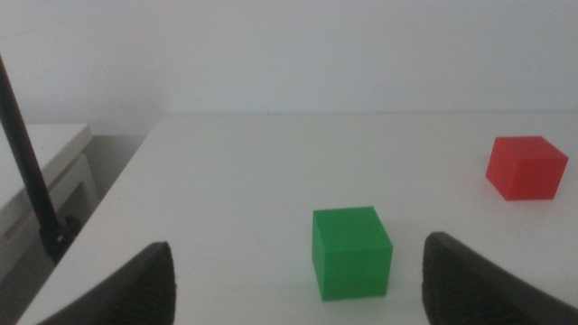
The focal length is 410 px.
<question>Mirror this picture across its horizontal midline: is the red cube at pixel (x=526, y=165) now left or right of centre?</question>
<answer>right</answer>
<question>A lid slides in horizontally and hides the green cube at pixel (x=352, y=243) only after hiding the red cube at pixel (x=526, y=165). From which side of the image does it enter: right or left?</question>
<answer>right</answer>
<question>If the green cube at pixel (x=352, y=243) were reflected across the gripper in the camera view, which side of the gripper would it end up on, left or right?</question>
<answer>left</answer>
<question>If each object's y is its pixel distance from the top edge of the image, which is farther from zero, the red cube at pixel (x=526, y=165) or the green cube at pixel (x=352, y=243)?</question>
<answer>the green cube</answer>
